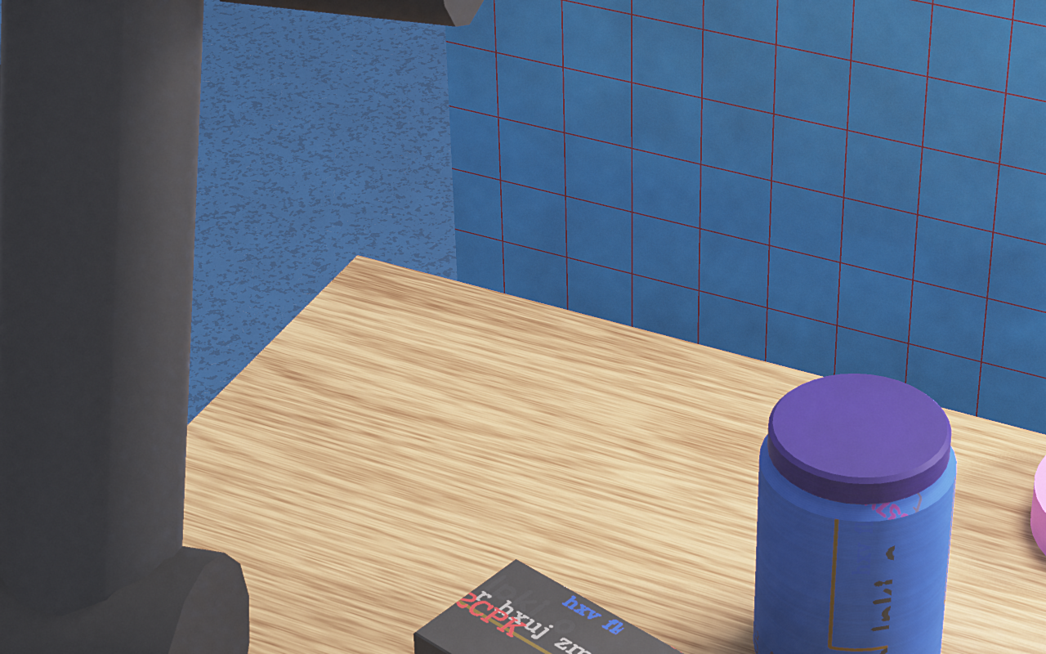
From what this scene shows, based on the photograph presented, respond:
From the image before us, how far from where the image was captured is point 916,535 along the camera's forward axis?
3.769 ft

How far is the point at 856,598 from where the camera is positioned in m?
1.161

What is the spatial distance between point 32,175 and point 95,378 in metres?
0.078

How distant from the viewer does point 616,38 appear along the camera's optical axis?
1.538 metres

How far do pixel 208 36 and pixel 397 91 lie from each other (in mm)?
296

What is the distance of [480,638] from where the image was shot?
1144 mm

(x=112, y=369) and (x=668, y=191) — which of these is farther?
(x=668, y=191)

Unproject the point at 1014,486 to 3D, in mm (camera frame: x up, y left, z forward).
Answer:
(-82, -252, 1338)

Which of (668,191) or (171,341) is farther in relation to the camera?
(668,191)

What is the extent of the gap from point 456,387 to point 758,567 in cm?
27.7

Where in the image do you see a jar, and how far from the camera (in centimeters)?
(853, 520), 113.7 centimeters

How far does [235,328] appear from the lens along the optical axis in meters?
2.834

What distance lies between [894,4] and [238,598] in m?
0.590

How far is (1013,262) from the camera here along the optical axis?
149.4 cm

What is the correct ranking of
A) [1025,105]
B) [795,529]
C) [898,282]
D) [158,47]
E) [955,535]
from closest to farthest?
[158,47], [795,529], [955,535], [1025,105], [898,282]

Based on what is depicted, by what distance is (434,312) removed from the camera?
1482mm

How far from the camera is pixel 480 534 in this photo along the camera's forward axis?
131.7 centimetres

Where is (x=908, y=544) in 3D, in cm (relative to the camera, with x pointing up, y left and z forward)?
(-9.6, -17.0, 114.9)
